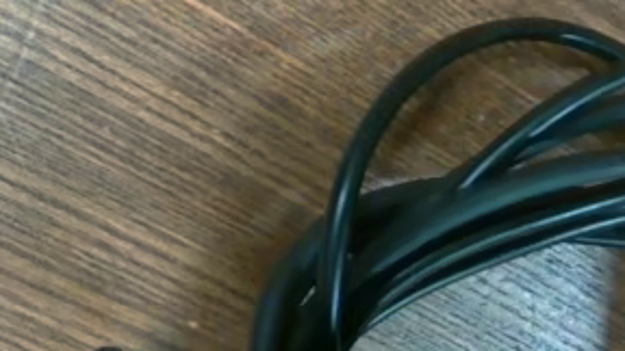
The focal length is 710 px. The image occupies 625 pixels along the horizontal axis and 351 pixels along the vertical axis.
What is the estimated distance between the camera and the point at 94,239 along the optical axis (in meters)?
0.10

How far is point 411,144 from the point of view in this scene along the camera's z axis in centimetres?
11.4

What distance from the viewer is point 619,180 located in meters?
0.10

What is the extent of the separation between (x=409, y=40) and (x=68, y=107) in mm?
53

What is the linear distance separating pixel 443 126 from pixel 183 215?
4.4 cm

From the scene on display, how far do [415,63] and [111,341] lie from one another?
64 mm

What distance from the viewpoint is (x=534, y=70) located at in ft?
0.38

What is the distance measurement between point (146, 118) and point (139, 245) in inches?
0.78

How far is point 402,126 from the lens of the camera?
113mm

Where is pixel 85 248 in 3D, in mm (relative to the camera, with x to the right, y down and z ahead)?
(-35, 11, 105)

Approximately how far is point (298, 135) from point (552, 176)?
3.7 cm

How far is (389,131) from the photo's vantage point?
112 millimetres

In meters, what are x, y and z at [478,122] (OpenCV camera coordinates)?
(0.026, -0.009, 0.116)

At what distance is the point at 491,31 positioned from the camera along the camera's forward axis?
11.0 cm

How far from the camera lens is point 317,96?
0.356 ft

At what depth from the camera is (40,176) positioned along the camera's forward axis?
0.333 feet

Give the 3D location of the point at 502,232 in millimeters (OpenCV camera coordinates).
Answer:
(27, 8, 104)

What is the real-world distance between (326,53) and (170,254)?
3.9cm
